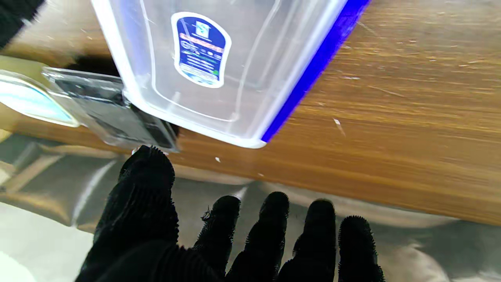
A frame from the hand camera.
Question: The small blue label seen at column 202, row 41 — how wide is it in reality?
Answer: Roughly 3.8 cm.

